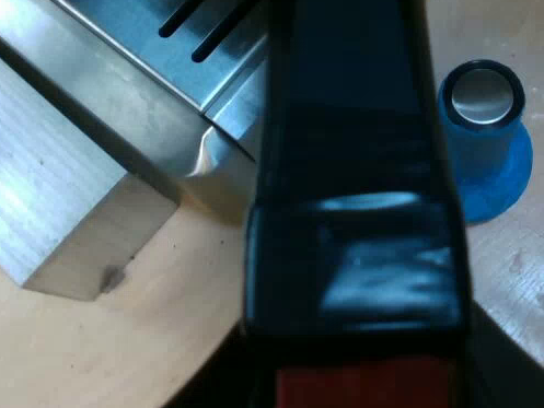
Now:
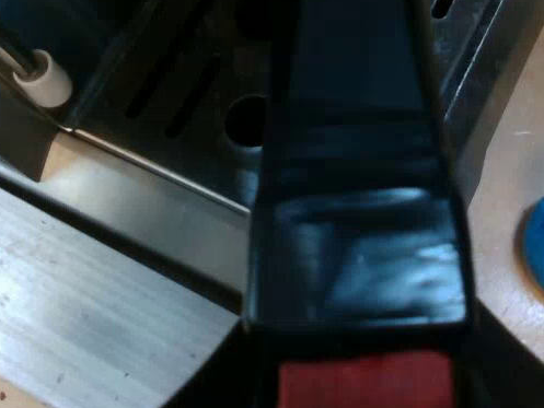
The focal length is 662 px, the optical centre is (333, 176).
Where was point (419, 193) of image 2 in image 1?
moved
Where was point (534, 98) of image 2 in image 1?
[460, 10]
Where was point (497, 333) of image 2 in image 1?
on the gripper
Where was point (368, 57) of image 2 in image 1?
moved
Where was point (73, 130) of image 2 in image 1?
out of view
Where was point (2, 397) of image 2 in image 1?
out of view
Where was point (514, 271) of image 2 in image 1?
hidden
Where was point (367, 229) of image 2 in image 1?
moved
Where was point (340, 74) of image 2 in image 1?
moved
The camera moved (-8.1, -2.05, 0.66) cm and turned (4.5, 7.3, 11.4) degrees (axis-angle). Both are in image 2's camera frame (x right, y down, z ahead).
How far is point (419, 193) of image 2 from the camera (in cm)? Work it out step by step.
Same point in image 1: it moved, so can't triangulate
Estimated depth ≈ 7.8 cm
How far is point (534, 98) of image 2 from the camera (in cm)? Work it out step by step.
Same point in image 1: (460, 10)
Lens distortion: small
Corrected for the turn = (460, 10) rotated by (-4.5, -7.3, -11.4) degrees = (344, 53)
Shift in x = 344 - 534 = -190 px
Pixels from centre = 344 - 333 = 11 px
Depth = (focal length · move right - pixels from centre · move ahead) / shift = (662 · (-8.1) - 11 · 0.66) / (-190) = (-5362.2 - 7.26) / (-190) = -5369.46 / (-190) = 28.3 cm
